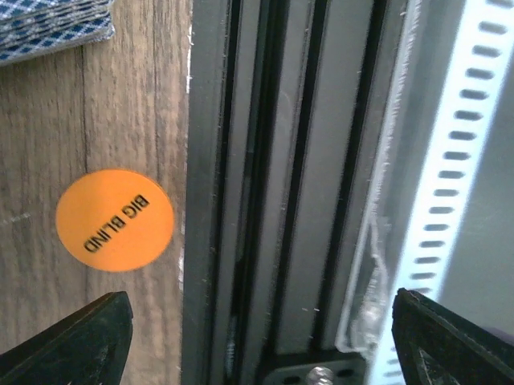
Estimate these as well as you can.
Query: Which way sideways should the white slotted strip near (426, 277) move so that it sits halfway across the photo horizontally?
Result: left
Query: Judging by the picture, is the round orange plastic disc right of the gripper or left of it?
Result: left
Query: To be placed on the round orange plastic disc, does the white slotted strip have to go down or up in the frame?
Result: up
